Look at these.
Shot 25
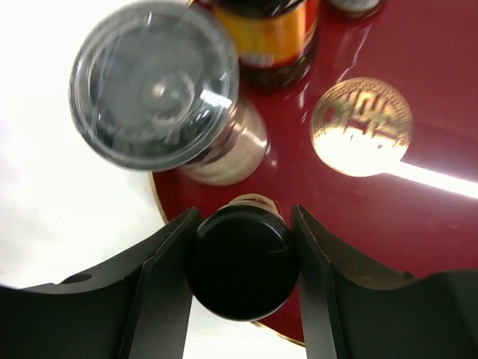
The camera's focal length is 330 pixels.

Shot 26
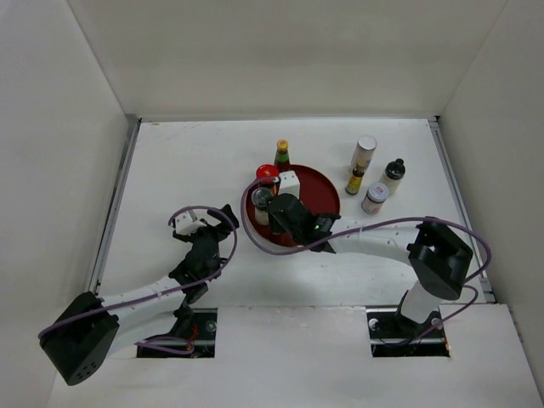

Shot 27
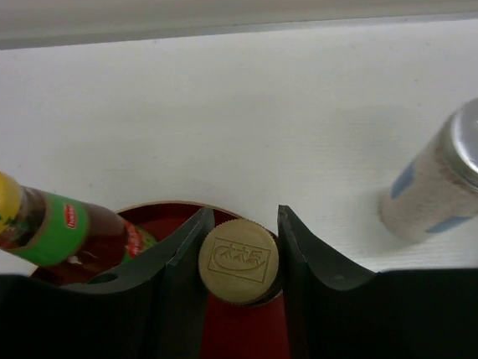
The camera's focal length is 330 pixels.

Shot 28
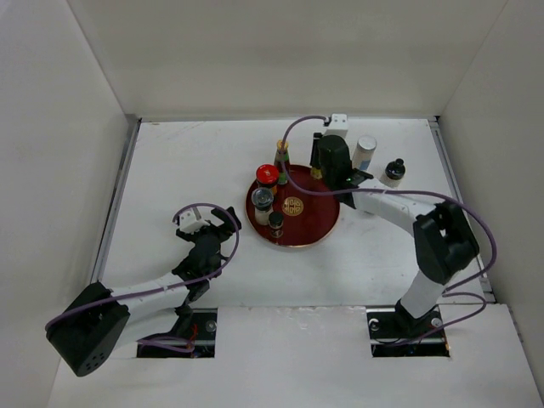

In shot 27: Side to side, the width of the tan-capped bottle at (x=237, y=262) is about 2.4 centimetres.
